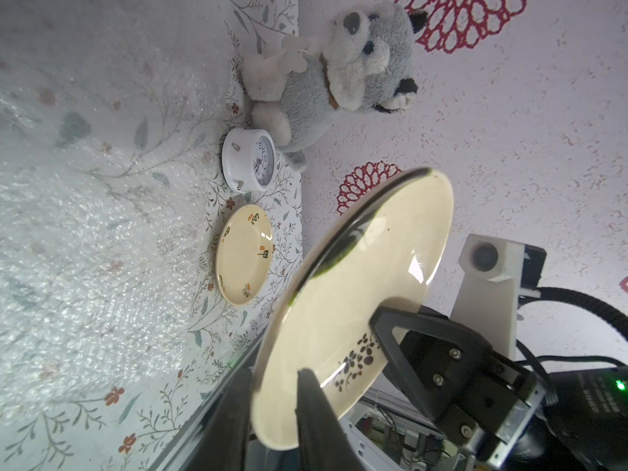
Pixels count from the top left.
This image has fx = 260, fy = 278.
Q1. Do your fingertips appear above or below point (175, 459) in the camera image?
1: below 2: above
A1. 2

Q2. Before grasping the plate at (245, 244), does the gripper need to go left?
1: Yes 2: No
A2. 1

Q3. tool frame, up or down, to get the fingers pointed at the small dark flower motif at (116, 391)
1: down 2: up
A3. 1

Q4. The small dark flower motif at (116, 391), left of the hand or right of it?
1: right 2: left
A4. 2

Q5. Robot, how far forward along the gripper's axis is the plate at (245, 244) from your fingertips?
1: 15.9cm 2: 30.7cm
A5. 2

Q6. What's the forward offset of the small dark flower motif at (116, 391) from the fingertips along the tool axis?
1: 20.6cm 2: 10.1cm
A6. 2

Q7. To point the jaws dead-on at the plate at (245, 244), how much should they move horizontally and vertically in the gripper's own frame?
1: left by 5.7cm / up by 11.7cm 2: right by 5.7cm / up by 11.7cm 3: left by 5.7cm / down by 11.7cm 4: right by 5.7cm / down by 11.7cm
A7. 3

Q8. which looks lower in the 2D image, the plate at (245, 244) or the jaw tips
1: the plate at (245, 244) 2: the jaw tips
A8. 2

